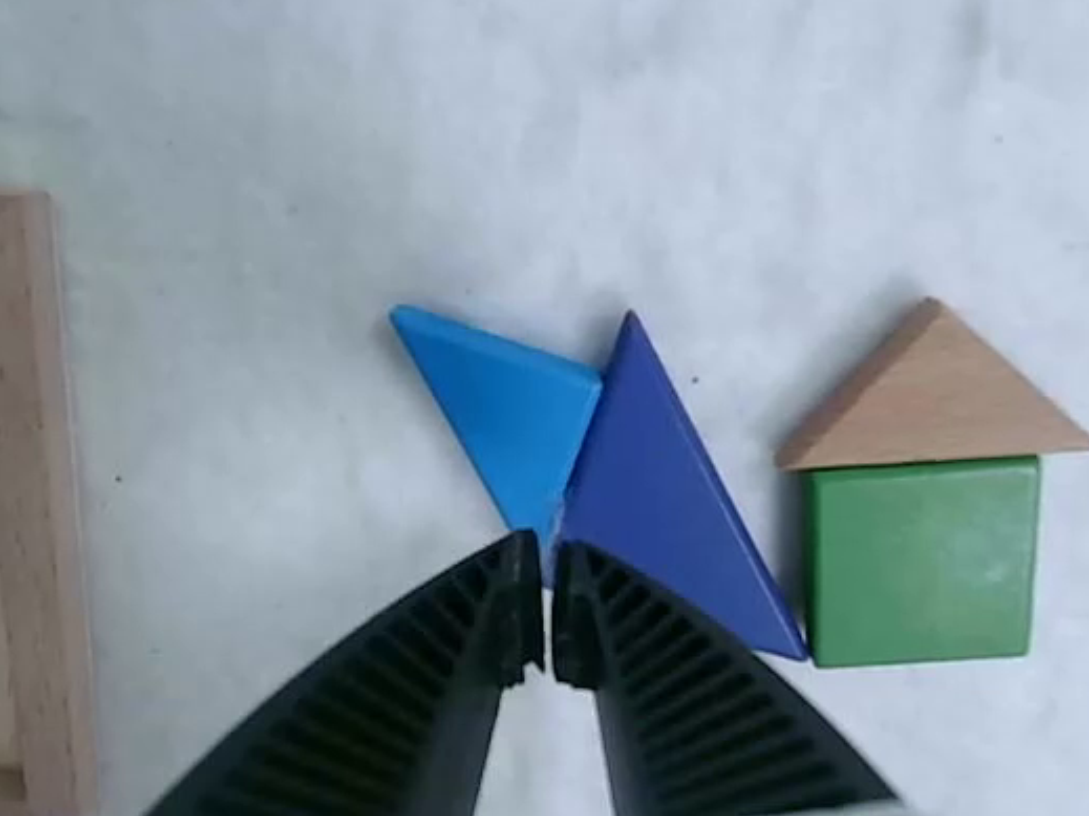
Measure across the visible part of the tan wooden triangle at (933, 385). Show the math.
Actual size ≈ 2.4 cm
Endpoints: (928, 298), (939, 459)
Size in pixels = √((939 − 928)² + (459 − 298)²) = 161 px
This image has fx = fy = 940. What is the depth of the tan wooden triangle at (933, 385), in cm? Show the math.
Distance from the camera = focal length × actual size / size in pixels = 940 × 2.4 / 161 = 14.0 cm
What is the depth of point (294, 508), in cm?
16.1
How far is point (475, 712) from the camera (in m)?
0.107
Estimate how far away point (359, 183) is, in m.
0.143
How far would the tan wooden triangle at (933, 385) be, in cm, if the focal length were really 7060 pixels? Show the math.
Distance from the camera = focal length × actual size / size in pixels = 7060 × 2.4 / 161 = 105.2 cm
